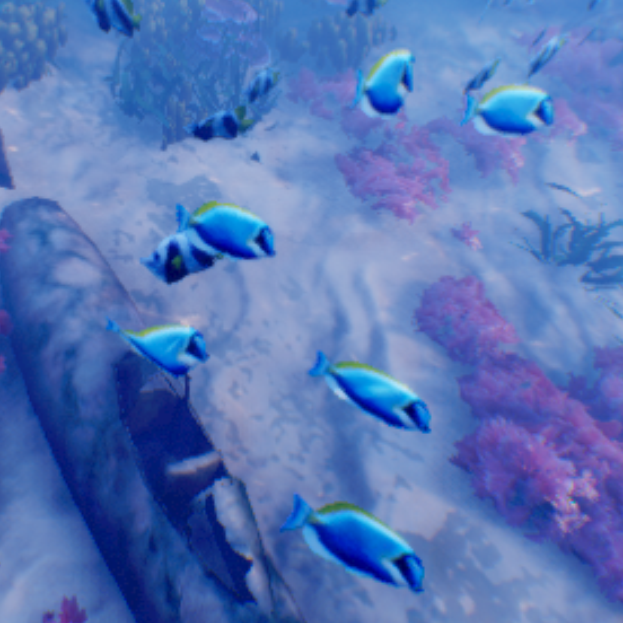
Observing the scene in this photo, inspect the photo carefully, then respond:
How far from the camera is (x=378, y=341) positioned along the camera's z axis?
8.99m

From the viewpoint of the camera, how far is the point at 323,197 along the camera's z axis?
10.3m

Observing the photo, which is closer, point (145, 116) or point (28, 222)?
point (28, 222)

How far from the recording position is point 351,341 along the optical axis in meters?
8.86

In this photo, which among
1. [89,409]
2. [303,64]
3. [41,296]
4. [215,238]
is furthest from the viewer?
[303,64]

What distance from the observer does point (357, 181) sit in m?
10.3

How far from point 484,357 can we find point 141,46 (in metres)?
7.20

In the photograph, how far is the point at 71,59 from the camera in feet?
34.7

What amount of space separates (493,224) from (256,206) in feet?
11.5

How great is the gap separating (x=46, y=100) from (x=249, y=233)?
293 inches

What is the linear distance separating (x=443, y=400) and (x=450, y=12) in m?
8.26

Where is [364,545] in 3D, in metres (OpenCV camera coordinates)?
(0.23, 1.18, 4.09)

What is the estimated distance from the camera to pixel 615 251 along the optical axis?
1137cm

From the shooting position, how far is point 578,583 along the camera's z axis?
7.12m

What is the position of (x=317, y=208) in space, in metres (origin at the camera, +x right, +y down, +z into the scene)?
(0.03, -1.47, 10.15)

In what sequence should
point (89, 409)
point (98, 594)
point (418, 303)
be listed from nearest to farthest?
point (98, 594) → point (89, 409) → point (418, 303)

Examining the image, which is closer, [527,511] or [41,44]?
[527,511]

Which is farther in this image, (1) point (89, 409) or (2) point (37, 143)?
(2) point (37, 143)

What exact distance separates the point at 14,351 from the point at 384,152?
626cm

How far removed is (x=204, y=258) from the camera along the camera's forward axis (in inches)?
178

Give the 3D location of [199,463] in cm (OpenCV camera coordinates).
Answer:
(-93, 119, 596)

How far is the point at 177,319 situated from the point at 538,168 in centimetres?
659

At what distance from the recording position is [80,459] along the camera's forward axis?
20.6ft
